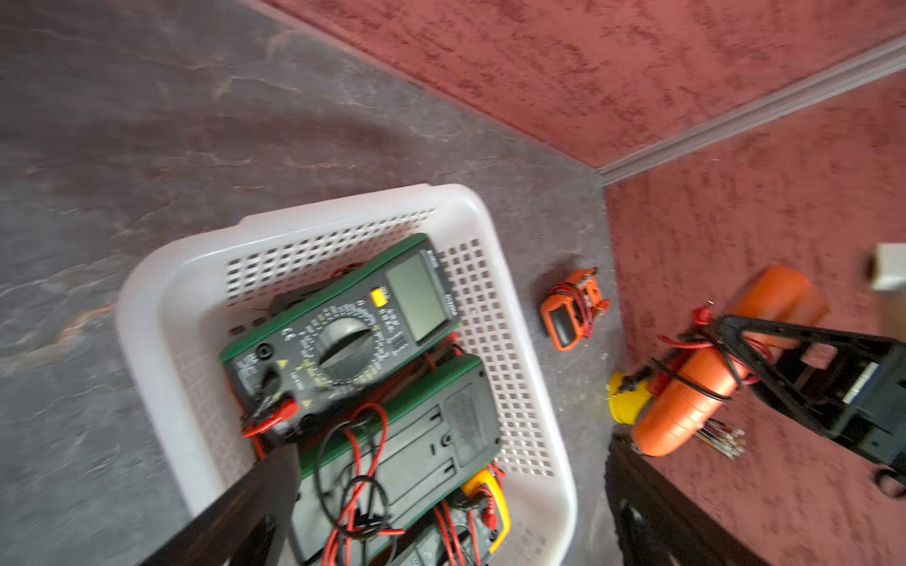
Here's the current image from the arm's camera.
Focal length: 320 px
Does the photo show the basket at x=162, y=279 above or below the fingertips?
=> In the photo, the basket at x=162, y=279 is above the fingertips.
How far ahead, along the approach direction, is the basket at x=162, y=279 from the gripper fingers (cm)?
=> Around 7.2 cm to go.
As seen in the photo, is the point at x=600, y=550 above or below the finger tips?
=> In the photo, the point at x=600, y=550 is below the finger tips.
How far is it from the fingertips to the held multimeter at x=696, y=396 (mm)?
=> Estimated at 260 mm.
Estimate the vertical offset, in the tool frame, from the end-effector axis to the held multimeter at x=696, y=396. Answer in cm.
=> Move 10.7 cm down.
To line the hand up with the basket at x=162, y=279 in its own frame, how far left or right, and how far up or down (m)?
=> Shift 0.135 m left and 0.021 m up.
